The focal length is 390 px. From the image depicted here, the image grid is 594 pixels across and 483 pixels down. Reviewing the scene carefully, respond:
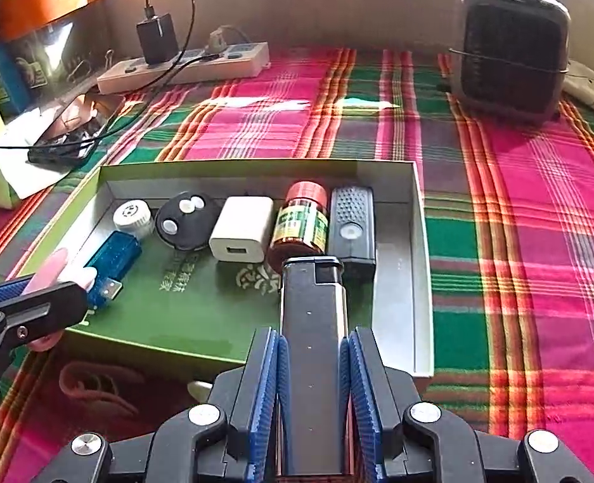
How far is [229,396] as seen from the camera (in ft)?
0.28

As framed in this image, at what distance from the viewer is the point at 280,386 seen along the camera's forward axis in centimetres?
10.9

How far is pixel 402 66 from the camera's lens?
446 mm

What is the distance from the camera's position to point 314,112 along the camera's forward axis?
0.37 metres

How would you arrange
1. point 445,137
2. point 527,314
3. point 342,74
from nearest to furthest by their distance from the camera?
point 527,314, point 445,137, point 342,74

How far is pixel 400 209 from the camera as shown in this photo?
10.00 inches

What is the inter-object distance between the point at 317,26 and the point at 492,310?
0.50 metres

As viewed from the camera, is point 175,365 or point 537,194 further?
point 537,194

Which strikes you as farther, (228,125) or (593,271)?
(228,125)

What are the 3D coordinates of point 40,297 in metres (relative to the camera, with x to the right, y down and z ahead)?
(-0.104, 0.023, 0.133)

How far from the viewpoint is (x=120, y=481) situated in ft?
0.20

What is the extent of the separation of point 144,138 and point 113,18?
1.449 ft

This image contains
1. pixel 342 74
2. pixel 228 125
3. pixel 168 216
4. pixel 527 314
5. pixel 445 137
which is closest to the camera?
pixel 527 314

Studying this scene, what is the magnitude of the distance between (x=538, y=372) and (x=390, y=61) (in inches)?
16.78

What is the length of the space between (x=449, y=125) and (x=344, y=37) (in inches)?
11.18

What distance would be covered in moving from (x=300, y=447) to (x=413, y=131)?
0.30 meters

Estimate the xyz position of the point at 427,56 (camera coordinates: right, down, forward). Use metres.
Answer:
(0.178, -0.255, 0.472)

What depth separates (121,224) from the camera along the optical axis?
24.7cm

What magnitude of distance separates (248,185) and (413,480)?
22.9 centimetres

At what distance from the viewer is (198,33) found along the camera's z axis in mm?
581

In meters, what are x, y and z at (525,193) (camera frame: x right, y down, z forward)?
(0.173, -0.036, 0.258)

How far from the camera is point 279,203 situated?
10.41 inches

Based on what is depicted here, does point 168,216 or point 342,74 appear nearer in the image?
point 168,216
